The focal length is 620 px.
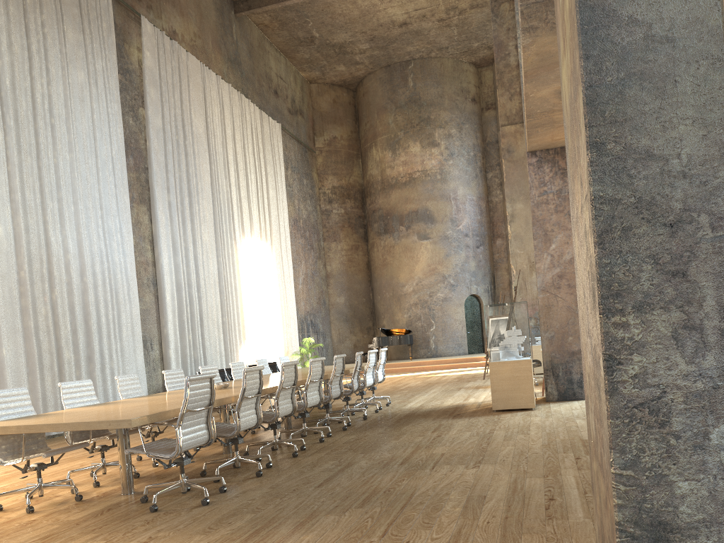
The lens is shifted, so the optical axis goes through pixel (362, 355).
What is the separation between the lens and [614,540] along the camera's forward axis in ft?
7.32

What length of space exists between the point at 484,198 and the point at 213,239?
12471 mm

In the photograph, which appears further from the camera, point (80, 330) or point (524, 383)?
point (80, 330)

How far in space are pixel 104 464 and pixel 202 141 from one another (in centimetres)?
1157

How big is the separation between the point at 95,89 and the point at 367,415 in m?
8.25

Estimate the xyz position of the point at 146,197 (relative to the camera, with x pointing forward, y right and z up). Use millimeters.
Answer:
(13509, -4681, 3433)

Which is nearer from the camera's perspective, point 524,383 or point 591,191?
point 591,191

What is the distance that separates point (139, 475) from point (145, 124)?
33.0ft

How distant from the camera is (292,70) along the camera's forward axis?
22.9 m

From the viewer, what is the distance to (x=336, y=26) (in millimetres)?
20409

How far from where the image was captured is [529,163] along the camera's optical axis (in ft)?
31.3

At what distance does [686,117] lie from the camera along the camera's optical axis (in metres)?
2.05

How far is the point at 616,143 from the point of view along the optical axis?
2107mm

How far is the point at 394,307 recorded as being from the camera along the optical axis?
24237 mm

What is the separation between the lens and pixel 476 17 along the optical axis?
20590 millimetres

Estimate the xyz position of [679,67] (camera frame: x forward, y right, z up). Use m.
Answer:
(2.05, 1.04, 0.95)

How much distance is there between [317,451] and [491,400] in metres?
4.48

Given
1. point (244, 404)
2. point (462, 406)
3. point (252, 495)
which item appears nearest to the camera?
point (252, 495)

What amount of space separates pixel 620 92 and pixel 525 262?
1469cm

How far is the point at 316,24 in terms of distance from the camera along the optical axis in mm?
20172

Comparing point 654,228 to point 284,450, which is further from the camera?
point 284,450

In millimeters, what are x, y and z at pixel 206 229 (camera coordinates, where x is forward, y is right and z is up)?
(15543, -3882, 3154)

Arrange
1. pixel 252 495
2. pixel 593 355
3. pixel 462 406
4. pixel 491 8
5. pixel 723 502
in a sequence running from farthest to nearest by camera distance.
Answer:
pixel 491 8 → pixel 462 406 → pixel 252 495 → pixel 593 355 → pixel 723 502
